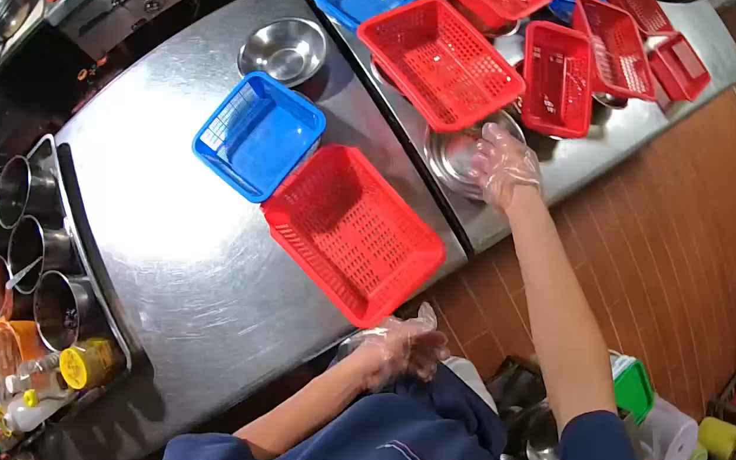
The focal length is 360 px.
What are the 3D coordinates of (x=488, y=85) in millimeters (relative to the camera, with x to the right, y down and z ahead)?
(214, -272, 603)

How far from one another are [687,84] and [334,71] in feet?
3.549

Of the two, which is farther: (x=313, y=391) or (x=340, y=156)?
(x=340, y=156)

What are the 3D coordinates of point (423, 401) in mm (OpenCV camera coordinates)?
(72, 232, 445)

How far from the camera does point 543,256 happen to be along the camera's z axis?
0.382 m

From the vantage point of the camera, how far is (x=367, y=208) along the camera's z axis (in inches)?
25.38

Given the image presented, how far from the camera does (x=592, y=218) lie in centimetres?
160.6

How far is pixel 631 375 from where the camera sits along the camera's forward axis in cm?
107.8

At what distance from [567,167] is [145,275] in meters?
0.896

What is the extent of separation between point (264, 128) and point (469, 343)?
121.3 cm

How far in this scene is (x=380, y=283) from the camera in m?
0.631

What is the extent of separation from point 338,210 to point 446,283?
3.026 ft

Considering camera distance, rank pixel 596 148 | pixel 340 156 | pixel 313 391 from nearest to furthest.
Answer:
pixel 313 391, pixel 340 156, pixel 596 148

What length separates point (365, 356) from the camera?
443mm

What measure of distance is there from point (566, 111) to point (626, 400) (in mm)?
1103

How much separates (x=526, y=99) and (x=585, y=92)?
157 mm

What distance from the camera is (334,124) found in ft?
2.283

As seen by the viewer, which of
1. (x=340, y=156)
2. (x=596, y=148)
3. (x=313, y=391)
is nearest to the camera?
(x=313, y=391)

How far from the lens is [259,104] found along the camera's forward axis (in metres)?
0.608

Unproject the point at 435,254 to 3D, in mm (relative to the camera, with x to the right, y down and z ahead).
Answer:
(107, 38, 566)

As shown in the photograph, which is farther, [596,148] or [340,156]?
[596,148]

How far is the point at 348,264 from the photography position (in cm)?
63.3
